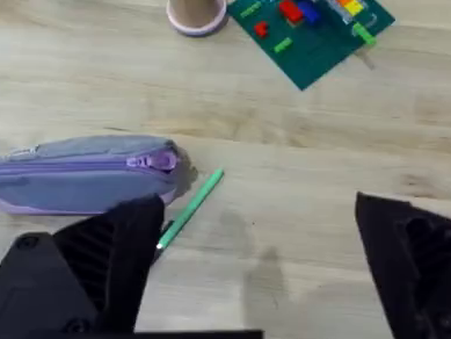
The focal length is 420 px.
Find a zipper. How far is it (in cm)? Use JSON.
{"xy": [157, 163], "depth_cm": 42.6}
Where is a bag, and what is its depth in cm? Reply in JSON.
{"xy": [72, 177], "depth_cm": 43.2}
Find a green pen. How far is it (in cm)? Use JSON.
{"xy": [213, 179], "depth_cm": 49.8}
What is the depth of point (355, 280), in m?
0.463
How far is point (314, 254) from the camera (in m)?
0.473
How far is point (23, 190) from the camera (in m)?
0.458
